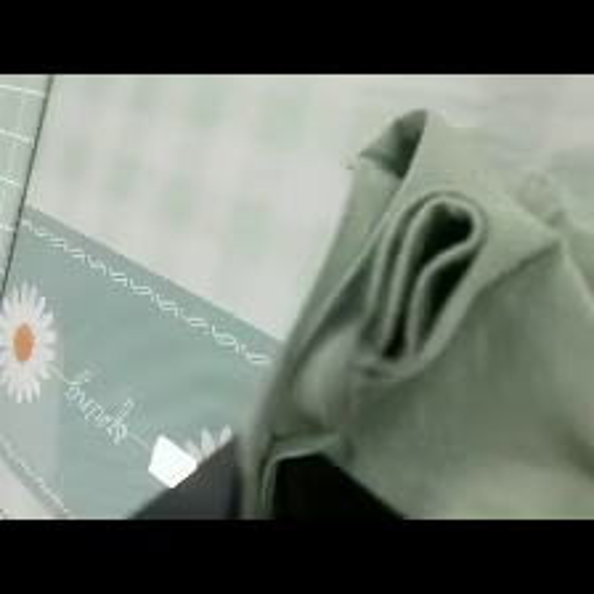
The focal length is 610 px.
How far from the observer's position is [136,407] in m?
0.521

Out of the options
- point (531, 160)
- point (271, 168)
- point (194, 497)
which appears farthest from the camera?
point (271, 168)

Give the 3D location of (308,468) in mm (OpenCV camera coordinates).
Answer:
(14, 37, 161)

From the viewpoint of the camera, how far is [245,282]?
17.28 inches

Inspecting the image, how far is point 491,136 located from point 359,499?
9.94 inches

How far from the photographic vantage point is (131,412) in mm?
526

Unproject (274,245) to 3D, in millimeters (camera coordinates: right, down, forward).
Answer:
(11, -59, 422)

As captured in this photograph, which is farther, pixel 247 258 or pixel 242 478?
pixel 247 258

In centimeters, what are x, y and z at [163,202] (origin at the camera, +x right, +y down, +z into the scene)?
(-7.8, -10.5, 50.3)

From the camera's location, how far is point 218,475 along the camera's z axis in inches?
6.16

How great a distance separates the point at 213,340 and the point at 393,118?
0.662 feet

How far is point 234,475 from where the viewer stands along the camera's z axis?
0.161 metres

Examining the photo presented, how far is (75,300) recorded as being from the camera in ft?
1.937

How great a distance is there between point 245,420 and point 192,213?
16.8 cm

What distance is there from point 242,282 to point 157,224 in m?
0.113

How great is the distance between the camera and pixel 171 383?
49.2cm

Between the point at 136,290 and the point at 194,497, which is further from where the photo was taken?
the point at 136,290

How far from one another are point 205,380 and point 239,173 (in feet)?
0.515

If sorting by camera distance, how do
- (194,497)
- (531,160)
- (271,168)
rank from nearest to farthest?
(194,497), (531,160), (271,168)

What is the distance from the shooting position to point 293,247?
1.345 ft

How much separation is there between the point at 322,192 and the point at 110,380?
10.61 inches

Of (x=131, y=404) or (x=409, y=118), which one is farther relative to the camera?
(x=131, y=404)

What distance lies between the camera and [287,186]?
0.415 meters
